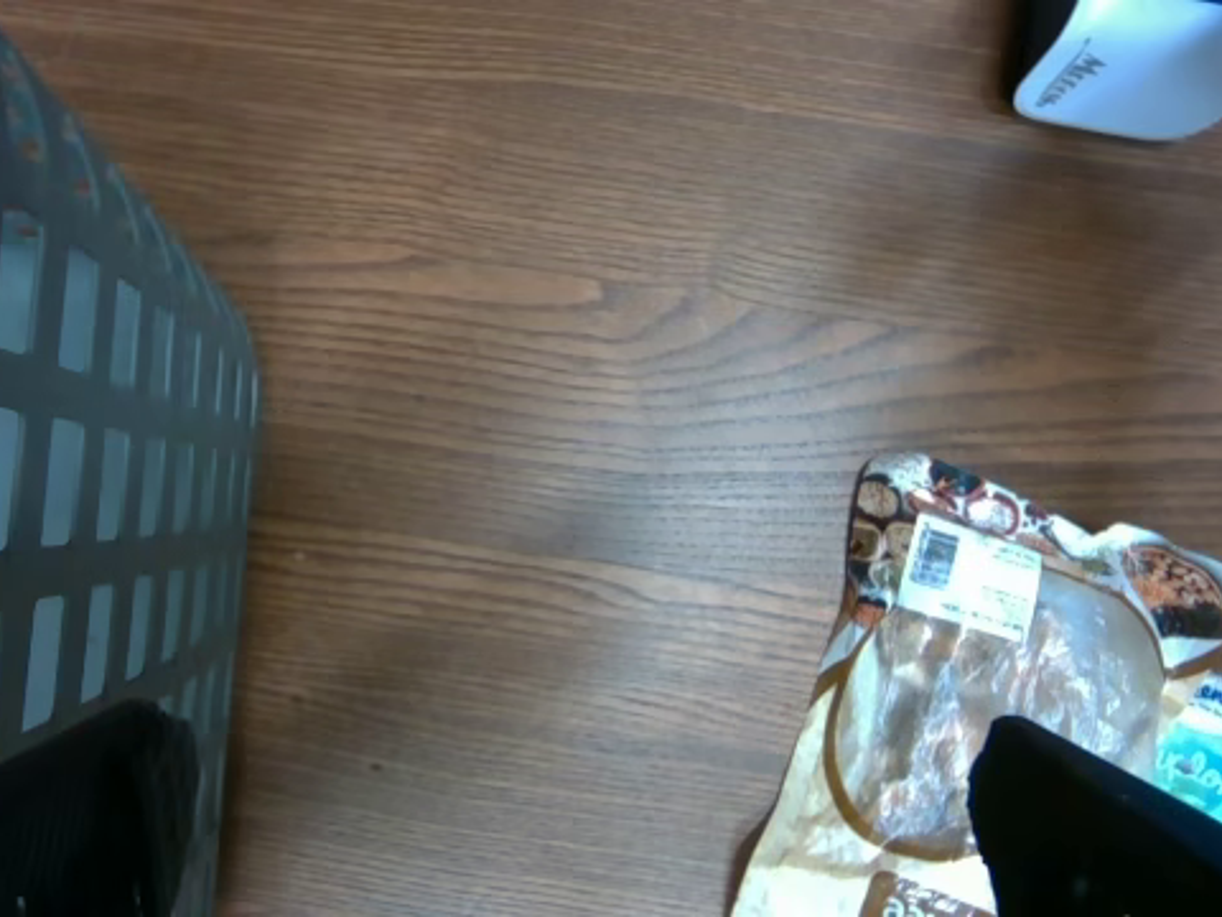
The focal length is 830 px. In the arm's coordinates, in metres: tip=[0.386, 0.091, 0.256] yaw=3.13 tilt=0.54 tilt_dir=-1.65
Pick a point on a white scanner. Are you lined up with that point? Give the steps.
White scanner: pixel (1141, 67)
Where the gripper would land: (549, 589)
Gap right in the picture ≈ 0.235 m
Gap up in the picture ≈ 0.214 m
Picture right, in the arm's axes = (cos(yaw), sin(yaw)) = (cos(3.13), sin(3.13)) = (-1.000, 0.012)
Picture up, in the arm's axes = (-sin(yaw), cos(yaw)) = (-0.012, -1.000)
Move = gap right * picture right + gap up * picture up = 0.235 * (-1.000, 0.012) + 0.214 * (-0.012, -1.000) = (-0.238, -0.211) m
New position = tip + move = (0.386, 0.091) + (-0.238, -0.211) = (0.148, -0.120) m
Length of the move = sqrt((-0.238)^2 + (-0.211)^2) = 0.318 m
Lined up (within 0.02 m)? 0.318 >= 0.02, so no
